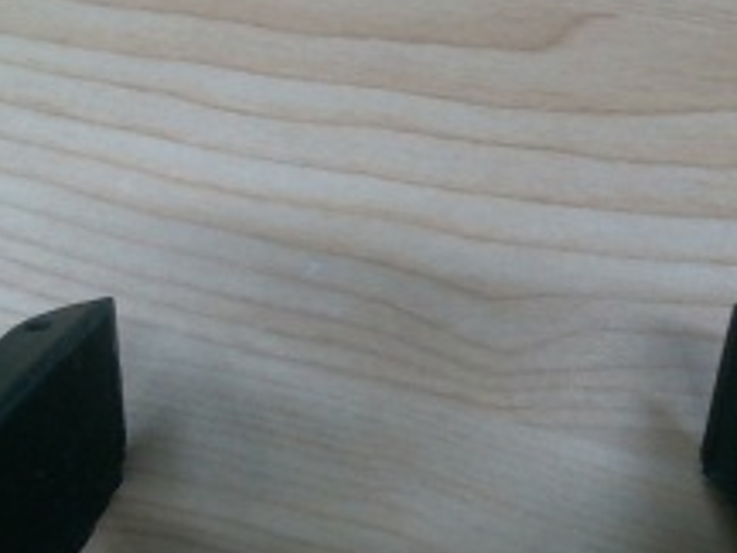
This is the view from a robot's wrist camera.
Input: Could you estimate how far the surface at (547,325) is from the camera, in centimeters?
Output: approx. 11.9 cm
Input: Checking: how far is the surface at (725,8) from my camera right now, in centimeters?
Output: approx. 15.4 cm
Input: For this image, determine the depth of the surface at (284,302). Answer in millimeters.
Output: approx. 120 mm
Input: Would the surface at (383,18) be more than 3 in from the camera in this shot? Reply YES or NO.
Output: YES
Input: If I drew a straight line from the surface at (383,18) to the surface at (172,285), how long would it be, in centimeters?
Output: approx. 6.9 cm
